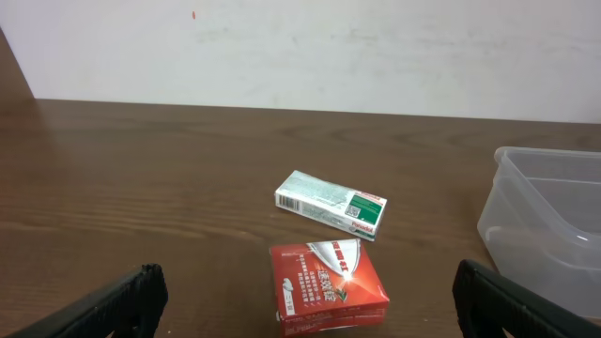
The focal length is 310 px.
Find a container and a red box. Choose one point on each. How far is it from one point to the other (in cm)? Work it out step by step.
Container: at (539, 224), depth: about 23.8 cm
Red box: at (331, 294), depth: about 23.3 cm
Difference across the image: about 17.3 cm
Depth difference = 23.8 - 23.3 = 0.5 cm
Distance = sqrt(difference across the image^2 + depth difference^2) = sqrt(17.3^2 + 0.5^2) = 17.3 cm
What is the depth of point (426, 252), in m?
0.318
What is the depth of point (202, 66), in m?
0.563
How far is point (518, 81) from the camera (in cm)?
56.1
